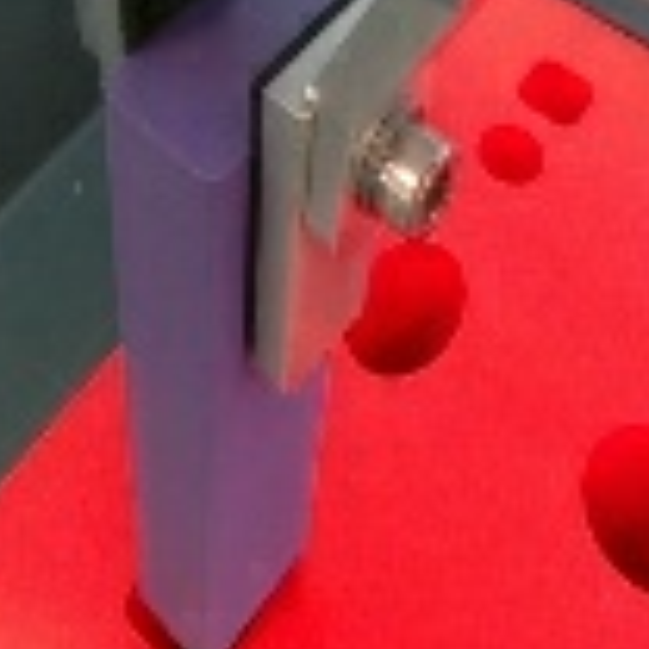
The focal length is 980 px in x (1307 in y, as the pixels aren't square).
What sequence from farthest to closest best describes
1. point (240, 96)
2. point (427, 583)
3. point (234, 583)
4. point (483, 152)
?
1. point (483, 152)
2. point (427, 583)
3. point (234, 583)
4. point (240, 96)

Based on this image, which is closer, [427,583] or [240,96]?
[240,96]

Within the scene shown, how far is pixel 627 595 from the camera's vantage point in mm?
216

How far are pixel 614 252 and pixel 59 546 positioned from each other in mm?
152

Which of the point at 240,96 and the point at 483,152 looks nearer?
the point at 240,96

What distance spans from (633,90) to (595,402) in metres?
0.087

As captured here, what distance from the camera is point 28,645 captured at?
19.5 cm

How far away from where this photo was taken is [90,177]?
1.094 ft

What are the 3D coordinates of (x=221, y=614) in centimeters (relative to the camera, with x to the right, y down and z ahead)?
(-2.0, 4.3, 18.7)

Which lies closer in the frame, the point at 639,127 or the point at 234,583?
the point at 234,583

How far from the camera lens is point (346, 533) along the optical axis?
0.216 meters

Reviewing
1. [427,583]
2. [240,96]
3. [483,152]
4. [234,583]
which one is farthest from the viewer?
[483,152]

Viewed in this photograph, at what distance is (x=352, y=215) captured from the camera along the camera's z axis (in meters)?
0.126

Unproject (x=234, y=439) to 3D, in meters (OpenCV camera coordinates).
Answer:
(-0.015, 0.014, 0.157)

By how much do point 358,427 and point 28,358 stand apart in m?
0.118

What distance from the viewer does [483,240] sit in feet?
0.863

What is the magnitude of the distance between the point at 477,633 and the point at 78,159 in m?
0.198

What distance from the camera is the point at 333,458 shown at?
22.6 centimetres

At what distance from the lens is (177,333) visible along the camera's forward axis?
14.3 centimetres

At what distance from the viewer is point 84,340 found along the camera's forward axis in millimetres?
299

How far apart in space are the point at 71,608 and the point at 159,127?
10.5cm

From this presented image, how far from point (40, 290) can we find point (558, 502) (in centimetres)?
16.9

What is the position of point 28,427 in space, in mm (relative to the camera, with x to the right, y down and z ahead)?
(-88, 23, 281)
